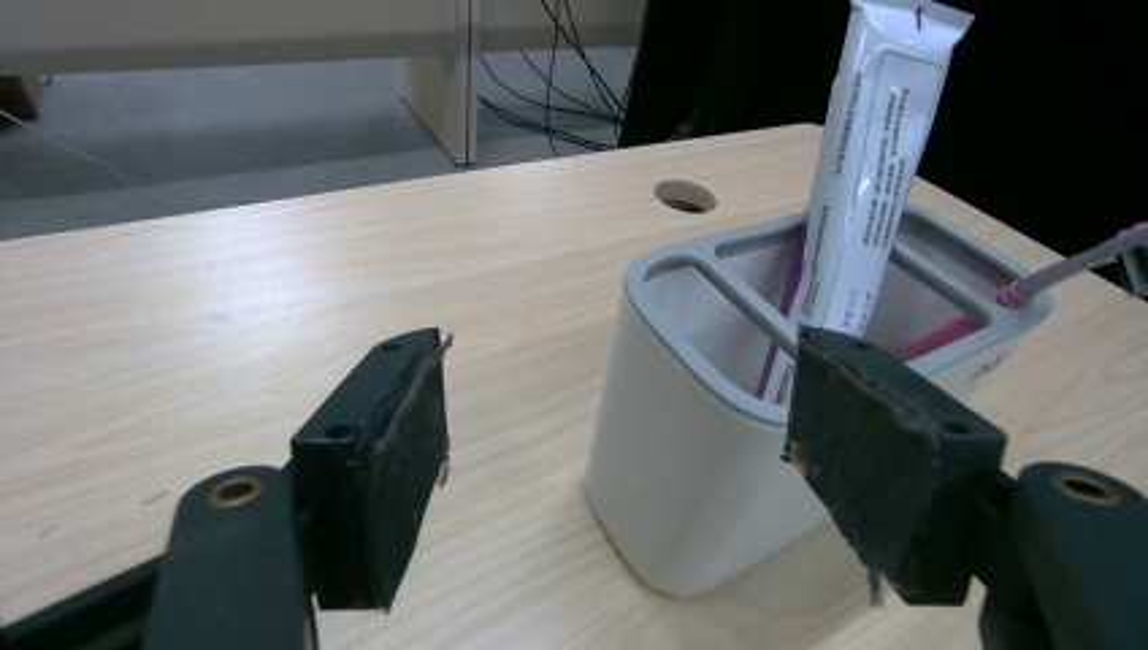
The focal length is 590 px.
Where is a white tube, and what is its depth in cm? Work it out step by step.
Pixel: (878, 150)
Edge pixels: (821, 148), (910, 178)
Size in pixels = sqrt((910 - 821)^2 + (178 - 148)^2) = 94 px
True size ≈ 3.3 cm
Distance from the camera = focal length * true size / size in pixels = 590 * 3.3 / 94 = 20.7 cm
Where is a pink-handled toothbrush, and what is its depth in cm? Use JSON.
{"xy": [1070, 272], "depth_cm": 17.6}
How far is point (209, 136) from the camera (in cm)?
166.5
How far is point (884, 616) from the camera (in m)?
0.230
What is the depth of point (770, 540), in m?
0.215
